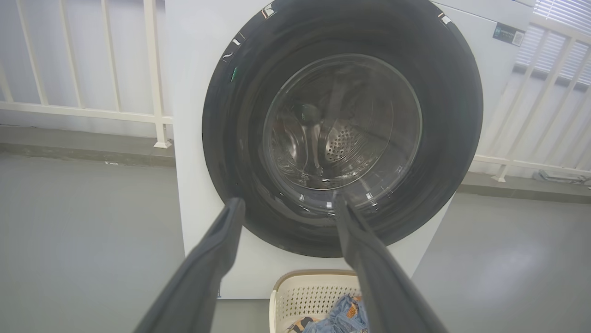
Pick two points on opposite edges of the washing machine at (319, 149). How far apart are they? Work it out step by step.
Actual size: about 51.2 cm
Edges: (175, 149), (476, 149)
Apparent size = 476 - 175 = 301 px
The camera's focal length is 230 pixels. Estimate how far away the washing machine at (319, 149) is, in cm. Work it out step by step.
Distance = focal length * actual size / apparent size = 230 * 51.2 / 301 = 39.1 cm
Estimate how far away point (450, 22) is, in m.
0.306
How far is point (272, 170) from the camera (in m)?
0.425
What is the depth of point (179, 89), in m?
0.334
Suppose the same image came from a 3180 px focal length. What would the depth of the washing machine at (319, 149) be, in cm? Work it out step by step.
Distance = focal length * actual size / apparent size = 3180 * 51.2 / 301 = 540.9 cm
